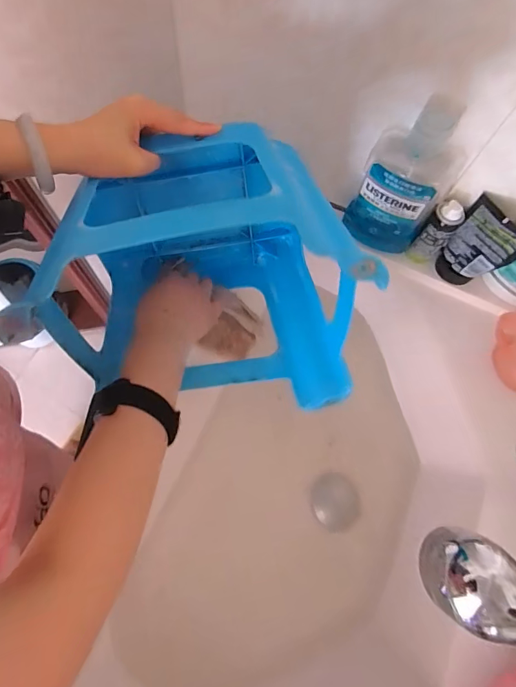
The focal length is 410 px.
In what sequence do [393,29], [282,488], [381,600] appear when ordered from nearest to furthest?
[393,29] → [381,600] → [282,488]

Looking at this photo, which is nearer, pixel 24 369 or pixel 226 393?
pixel 226 393

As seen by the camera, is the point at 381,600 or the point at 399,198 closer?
the point at 399,198

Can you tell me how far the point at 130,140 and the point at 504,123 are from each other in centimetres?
35.5

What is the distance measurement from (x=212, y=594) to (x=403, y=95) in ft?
2.020

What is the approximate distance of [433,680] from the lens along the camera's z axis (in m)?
0.494

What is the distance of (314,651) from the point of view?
1.810 ft

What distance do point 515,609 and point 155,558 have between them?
0.410 metres

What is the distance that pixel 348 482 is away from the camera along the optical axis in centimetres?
65.5

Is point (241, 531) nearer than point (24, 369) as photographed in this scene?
Yes

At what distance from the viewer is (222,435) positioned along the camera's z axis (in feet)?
2.182

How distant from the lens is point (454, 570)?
0.339 metres

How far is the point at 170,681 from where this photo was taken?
21.04 inches

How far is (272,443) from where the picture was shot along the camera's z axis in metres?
0.666

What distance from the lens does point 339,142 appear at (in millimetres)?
469

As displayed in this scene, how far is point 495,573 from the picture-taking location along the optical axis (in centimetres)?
33.1

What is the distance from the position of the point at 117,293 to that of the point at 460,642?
49.0 cm

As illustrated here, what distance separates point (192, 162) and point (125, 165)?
9.4cm

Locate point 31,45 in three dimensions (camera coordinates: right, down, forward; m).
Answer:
(-0.260, -0.340, 0.363)

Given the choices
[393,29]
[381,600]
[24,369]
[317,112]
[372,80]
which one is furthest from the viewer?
[24,369]

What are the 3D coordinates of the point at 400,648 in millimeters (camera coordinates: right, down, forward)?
(130, 280, 527)

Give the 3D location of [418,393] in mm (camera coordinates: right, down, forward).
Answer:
(217, 49, 654)

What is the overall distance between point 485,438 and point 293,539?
27.2 centimetres
